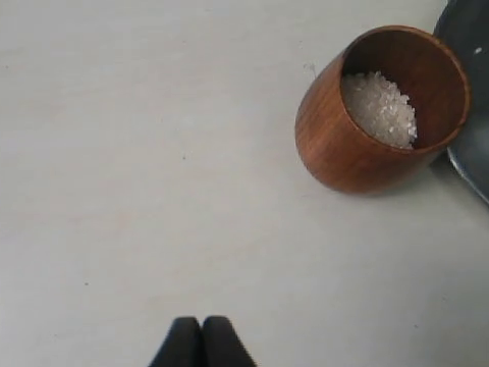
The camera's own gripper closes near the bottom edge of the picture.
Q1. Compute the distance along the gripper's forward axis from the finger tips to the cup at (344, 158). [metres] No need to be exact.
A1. The approach depth from the fingertips to the cup at (344, 158) is about 0.15 meters.

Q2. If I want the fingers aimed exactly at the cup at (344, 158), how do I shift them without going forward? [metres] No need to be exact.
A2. The horizontal and vertical correction to target the cup at (344, 158) is 0.07 meters right and 0.01 meters up.

